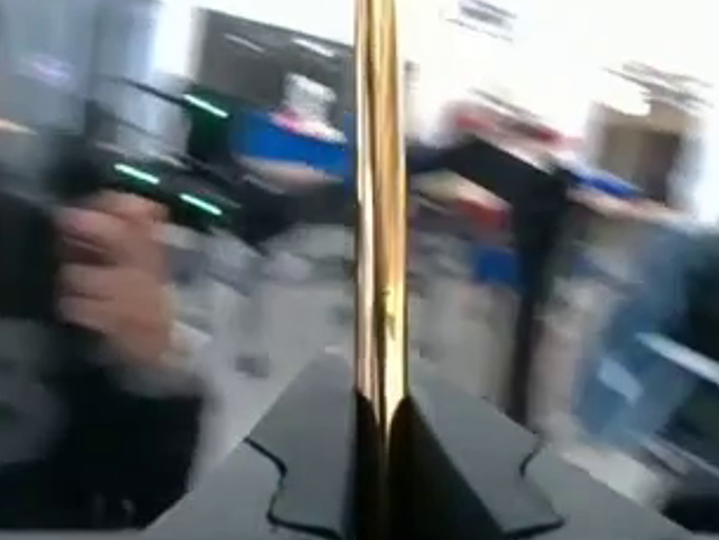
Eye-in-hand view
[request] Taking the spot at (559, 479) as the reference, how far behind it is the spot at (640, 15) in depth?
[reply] 331.1 cm
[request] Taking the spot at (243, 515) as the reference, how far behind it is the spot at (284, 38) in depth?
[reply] 316.3 cm
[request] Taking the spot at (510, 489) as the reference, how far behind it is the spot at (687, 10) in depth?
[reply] 331.6 cm
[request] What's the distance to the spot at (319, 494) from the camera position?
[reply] 6.6 cm
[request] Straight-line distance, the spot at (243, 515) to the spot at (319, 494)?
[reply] 0.7 cm
